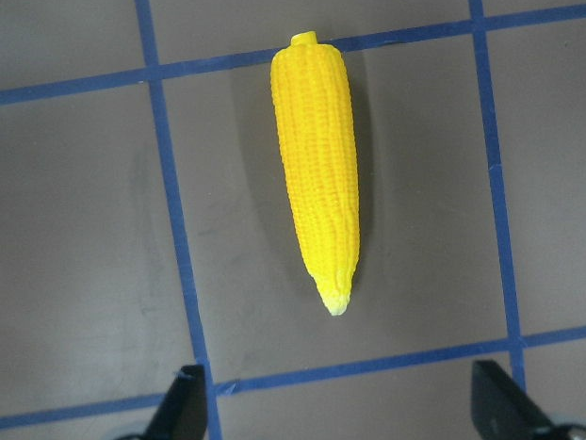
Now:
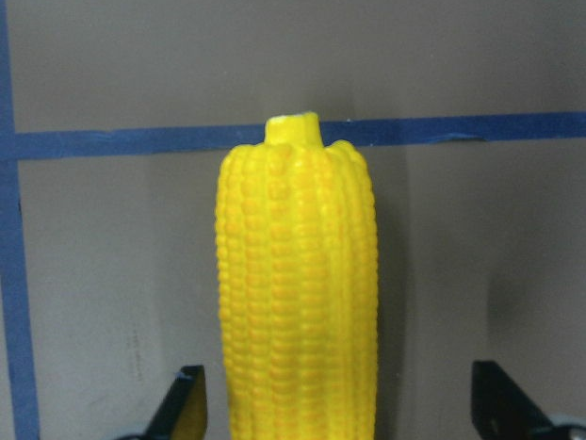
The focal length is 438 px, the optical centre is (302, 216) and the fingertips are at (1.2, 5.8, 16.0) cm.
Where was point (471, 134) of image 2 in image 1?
[396, 39]
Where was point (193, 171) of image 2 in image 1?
[254, 76]
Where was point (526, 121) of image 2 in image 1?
[424, 29]
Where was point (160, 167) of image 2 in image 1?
[236, 76]
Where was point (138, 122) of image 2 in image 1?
[222, 52]
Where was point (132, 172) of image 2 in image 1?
[222, 81]
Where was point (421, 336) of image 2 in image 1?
[381, 153]
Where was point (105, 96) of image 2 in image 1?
[204, 40]
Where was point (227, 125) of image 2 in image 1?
[268, 49]
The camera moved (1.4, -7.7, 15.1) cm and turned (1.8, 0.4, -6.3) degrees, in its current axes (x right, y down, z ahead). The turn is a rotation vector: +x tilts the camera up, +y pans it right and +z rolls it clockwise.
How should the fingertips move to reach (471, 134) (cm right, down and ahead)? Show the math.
Same point in image 1: (396, 39)
Lens distortion: small
With the camera's turn undone = (396, 39) rotated by (-1.8, -0.4, 6.3) degrees = (410, 66)
Parallax in y = 66 - 134 = -68 px
Pixels from centre = 66 - 216 = -150 px
Depth = (focal length * move down - pixels from centre * move ahead) / parallax = (438 * (-7.7) - (-150) * 15.1) / (-68) = (-3372.6 - (-2265)) / (-68) = -1107.6 / (-68) = 16.3 cm
Right of the camera = (x - centre x) * depth / focal length = (471 - 302) * 16.3 / 438 = 6.3 cm
Down from the camera = (y - centre y) * depth / focal length = (134 - 216) * 16.3 / 438 = -3.1 cm
From the fingertips = (right, down, depth) - fingertips = (6.3, -3.1, 16.3) - (1.2, 5.8, 16.0) = (5.1, -8.9, 0.3) cm
Would closing now pinch that exact spot? no
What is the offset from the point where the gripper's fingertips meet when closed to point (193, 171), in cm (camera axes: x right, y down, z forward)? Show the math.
Same point in image 1: (254, 76)
Lens distortion: small
With the camera's turn undone = (254, 76) rotated by (-1.8, -0.4, 6.3) degrees = (266, 86)
Parallax in y = 86 - 171 = -85 px
Pixels from centre = 86 - 216 = -130 px
Depth = (focal length * move down - pixels from centre * move ahead) / parallax = (438 * (-7.7) - (-130) * 15.1) / (-85) = (-3372.6 - (-1963)) / (-85) = -1409.6 / (-85) = 16.6 cm
Right of the camera = (x - centre x) * depth / focal length = (193 - 302) * 16.6 / 438 = -4.1 cm
Down from the camera = (y - centre y) * depth / focal length = (171 - 216) * 16.6 / 438 = -1.7 cm
From the fingertips = (right, down, depth) - fingertips = (-4.1, -1.7, 16.6) - (1.2, 5.8, 16.0) = (-5.3, -7.5, 0.6) cm
Would closing now pinch that exact spot? no
